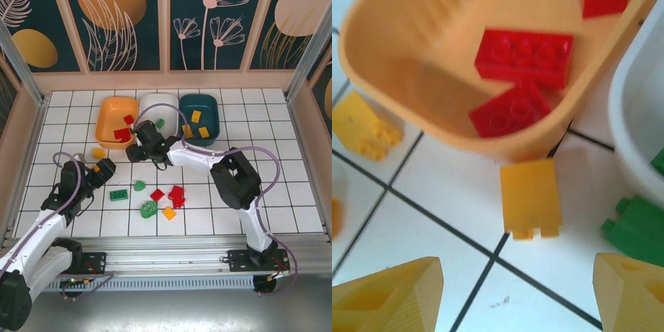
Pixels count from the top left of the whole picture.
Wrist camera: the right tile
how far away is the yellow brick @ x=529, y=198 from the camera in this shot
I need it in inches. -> about 6 inches
